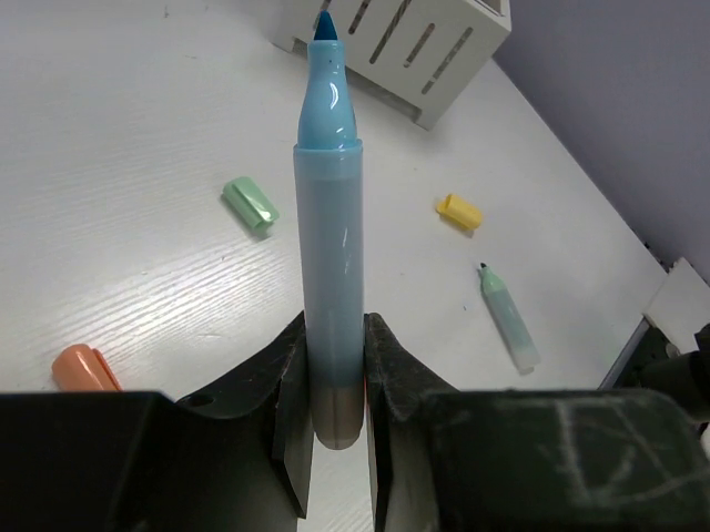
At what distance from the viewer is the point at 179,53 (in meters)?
0.365

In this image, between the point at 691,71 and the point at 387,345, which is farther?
the point at 691,71

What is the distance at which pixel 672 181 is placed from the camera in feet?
1.998

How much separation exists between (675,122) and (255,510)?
0.725 metres

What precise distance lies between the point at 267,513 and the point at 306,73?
1.423ft

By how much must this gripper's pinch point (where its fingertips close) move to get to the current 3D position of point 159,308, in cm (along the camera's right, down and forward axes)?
(-11.6, 0.6, 11.4)

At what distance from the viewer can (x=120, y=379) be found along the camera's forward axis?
23.7cm

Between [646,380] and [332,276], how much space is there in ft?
1.442

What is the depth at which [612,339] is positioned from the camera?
0.464m

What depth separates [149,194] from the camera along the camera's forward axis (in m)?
0.294

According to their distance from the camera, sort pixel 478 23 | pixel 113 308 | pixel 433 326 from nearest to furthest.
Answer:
pixel 113 308 → pixel 433 326 → pixel 478 23

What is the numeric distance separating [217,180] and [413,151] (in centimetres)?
21.4

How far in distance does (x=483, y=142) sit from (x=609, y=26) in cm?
27.4

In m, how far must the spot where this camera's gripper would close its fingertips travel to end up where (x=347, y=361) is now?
0.052

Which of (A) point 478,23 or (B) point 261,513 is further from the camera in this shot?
(A) point 478,23

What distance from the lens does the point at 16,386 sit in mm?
215

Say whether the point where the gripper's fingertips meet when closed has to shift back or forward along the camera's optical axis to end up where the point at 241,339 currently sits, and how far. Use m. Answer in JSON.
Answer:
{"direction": "forward", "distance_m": 0.129}

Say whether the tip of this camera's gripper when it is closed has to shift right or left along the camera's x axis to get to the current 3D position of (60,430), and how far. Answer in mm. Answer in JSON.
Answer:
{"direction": "left", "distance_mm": 17}

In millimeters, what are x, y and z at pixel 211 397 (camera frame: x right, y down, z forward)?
(-26, 22, 77)

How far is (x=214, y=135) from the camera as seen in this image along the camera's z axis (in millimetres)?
343

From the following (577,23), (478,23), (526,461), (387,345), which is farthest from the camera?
(577,23)

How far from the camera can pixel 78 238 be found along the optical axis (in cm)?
26.0

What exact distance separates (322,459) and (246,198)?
0.240m

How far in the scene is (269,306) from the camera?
298 mm

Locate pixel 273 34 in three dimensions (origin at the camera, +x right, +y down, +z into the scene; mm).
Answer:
(-85, -239, 434)

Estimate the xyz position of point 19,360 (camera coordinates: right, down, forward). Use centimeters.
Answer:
(-17.4, 4.5, 22.0)

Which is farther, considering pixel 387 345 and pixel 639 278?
pixel 639 278
